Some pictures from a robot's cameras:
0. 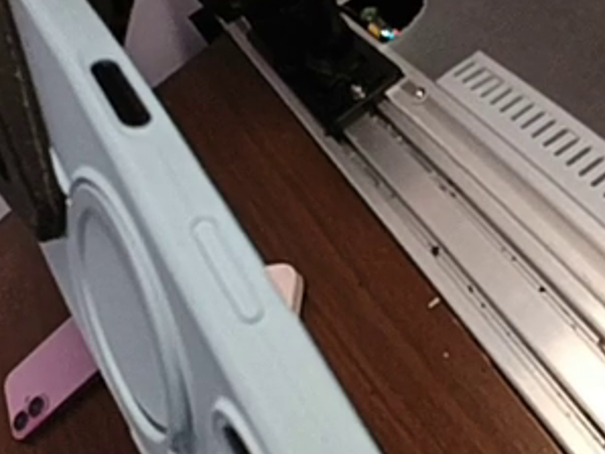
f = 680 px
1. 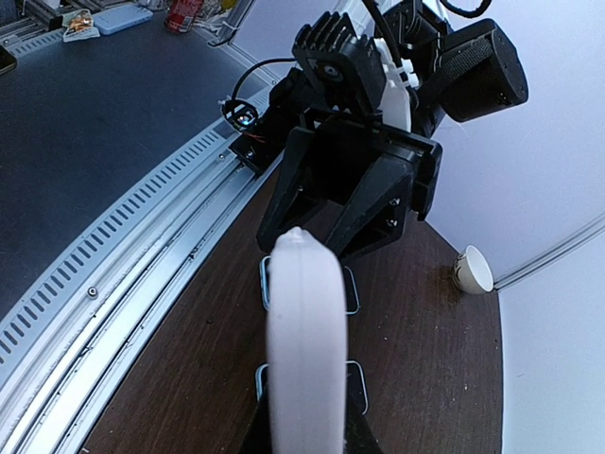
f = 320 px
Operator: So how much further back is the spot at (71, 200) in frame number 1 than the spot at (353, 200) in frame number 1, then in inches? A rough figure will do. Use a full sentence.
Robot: From the viewpoint, the spot at (71, 200) in frame number 1 is farther than the spot at (353, 200) in frame number 1 by approximately 5 inches.
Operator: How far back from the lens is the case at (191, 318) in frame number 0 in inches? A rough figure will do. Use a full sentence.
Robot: The camera sees the case at (191, 318) in frame number 0 at a depth of 4 inches.
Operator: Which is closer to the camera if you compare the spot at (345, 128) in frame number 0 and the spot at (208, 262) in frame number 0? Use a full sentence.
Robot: Between the spot at (208, 262) in frame number 0 and the spot at (345, 128) in frame number 0, the nearer to the camera turns out to be the spot at (208, 262) in frame number 0.
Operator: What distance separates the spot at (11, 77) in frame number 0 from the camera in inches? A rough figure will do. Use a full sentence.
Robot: From where the picture was taken, the spot at (11, 77) in frame number 0 is about 5 inches away.
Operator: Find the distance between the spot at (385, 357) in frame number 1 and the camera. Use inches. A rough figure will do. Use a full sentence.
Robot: The range from the camera to the spot at (385, 357) in frame number 1 is 18 inches.
